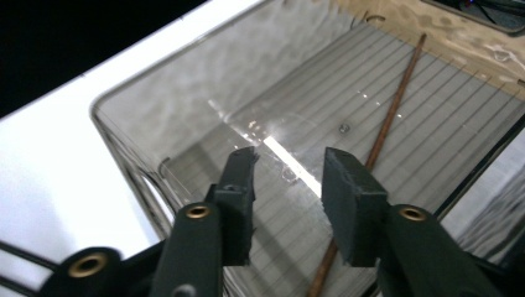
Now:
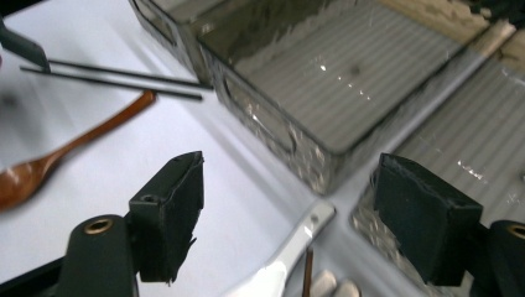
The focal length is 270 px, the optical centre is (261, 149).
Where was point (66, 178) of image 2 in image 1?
out of view
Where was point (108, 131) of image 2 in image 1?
out of view
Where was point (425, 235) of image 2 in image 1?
on the gripper
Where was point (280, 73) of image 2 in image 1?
out of view
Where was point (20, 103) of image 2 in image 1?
out of view
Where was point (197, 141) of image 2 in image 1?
out of view
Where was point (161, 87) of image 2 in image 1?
out of view
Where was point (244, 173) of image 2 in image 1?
out of view
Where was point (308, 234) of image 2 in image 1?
out of view
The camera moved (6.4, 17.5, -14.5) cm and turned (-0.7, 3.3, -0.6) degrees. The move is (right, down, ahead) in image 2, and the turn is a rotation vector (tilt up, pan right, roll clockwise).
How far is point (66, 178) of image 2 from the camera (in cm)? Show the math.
Same point in image 1: out of view, so can't triangulate
Depth: about 24.7 cm
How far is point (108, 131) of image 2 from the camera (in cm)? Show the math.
Same point in image 1: out of view, so can't triangulate
Depth: about 26.8 cm
